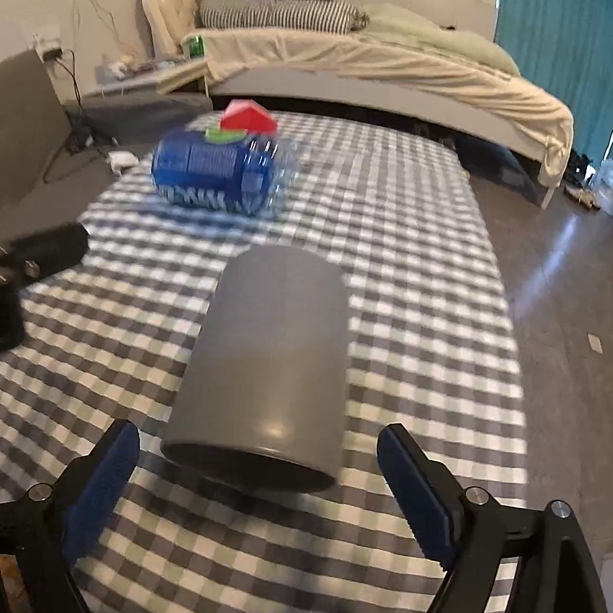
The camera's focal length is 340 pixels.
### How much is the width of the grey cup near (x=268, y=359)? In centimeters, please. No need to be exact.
Somewhere near 6 cm.

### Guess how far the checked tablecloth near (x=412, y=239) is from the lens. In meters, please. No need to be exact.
Maybe 0.25 m.

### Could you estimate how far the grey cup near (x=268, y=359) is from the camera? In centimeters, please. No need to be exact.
Estimated at 12 cm.

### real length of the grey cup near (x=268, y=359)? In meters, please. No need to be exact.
Roughly 0.11 m.

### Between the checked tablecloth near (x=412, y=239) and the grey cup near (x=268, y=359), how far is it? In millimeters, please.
Somewhere around 204 mm.

